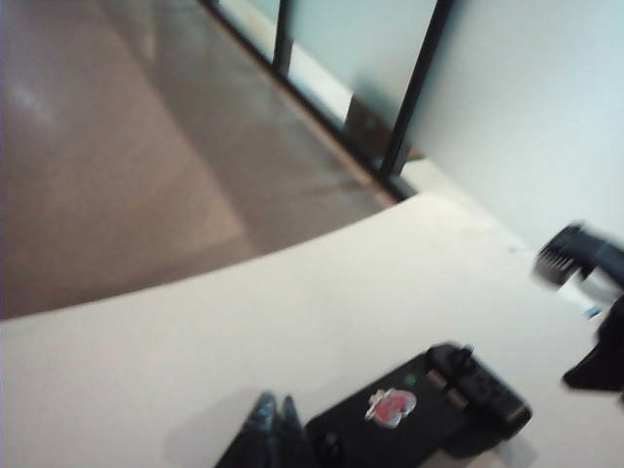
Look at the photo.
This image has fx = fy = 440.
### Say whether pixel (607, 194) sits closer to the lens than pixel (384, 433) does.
No.

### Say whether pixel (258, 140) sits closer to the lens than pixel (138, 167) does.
No.

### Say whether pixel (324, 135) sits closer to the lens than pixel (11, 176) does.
No.

